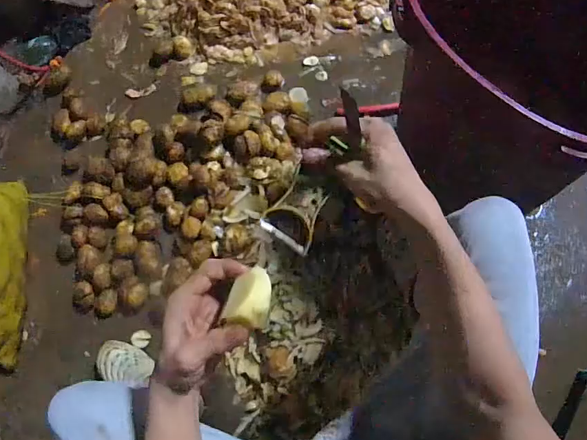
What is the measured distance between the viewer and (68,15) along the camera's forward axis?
1.297m

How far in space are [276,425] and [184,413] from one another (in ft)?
1.820

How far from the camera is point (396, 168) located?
14.93 inches

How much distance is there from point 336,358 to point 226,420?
313mm

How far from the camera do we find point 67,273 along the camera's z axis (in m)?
1.014

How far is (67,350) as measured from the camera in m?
0.955

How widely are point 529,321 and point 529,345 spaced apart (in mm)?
29

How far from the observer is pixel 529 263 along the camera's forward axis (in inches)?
17.05

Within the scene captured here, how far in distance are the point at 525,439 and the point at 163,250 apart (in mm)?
917

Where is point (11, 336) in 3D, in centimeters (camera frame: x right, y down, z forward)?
(-72.5, 30.3, 88.9)

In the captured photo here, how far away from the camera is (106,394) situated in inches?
17.62

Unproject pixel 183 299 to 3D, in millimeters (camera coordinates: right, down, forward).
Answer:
(-100, 73, 374)

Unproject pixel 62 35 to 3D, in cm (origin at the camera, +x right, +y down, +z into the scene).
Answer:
(-81.8, -70.5, 128.3)

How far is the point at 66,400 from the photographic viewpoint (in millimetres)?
426

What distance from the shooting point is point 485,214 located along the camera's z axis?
443 millimetres

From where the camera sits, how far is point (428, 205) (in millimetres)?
387
